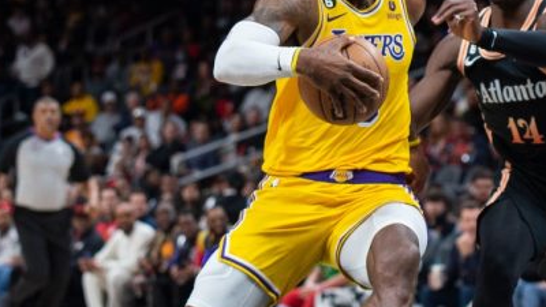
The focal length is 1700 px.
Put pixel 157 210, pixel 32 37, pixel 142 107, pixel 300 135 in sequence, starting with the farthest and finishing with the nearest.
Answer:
pixel 32 37
pixel 142 107
pixel 157 210
pixel 300 135

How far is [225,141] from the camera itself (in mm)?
20053

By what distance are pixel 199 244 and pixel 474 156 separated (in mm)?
2764

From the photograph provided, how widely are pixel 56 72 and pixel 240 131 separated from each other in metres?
6.34

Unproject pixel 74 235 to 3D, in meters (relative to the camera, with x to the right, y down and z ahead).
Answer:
(-2.16, 0.89, 18.60)

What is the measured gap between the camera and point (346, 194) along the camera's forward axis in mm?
5814

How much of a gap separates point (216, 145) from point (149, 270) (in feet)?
11.7

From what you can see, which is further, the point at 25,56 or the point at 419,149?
the point at 25,56

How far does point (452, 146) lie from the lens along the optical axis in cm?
1683

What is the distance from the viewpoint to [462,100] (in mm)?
18074

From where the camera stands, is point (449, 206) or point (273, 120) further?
point (449, 206)

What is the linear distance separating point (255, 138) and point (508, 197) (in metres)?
13.9

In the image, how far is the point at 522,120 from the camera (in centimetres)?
637

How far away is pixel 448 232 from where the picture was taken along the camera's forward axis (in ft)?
47.7

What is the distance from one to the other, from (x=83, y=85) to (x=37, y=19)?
3299 millimetres

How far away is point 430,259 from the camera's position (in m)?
14.2

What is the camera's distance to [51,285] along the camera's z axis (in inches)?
566

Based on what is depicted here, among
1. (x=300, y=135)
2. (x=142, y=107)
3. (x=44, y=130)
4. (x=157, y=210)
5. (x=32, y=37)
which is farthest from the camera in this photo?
(x=32, y=37)

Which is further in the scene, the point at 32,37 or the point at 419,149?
the point at 32,37

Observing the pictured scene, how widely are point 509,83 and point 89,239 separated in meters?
12.1

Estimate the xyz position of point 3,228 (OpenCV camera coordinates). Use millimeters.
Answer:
(-3014, 841, 19139)

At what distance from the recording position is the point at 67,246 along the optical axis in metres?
14.3

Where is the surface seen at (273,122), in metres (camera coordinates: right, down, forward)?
(0.00, -0.11, 6.04)
